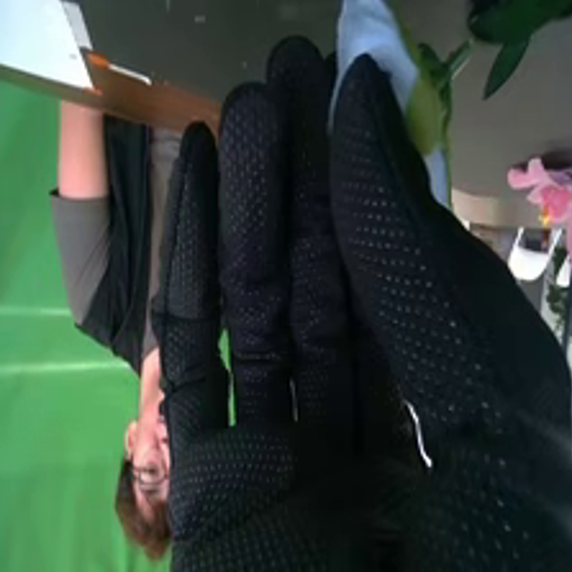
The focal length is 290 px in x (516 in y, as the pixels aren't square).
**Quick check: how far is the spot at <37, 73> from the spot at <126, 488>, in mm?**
640

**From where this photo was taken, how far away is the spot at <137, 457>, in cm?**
71.4

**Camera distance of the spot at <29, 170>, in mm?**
984

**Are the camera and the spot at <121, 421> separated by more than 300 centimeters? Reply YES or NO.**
NO

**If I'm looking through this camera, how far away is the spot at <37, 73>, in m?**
0.219

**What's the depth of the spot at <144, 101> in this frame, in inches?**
9.3

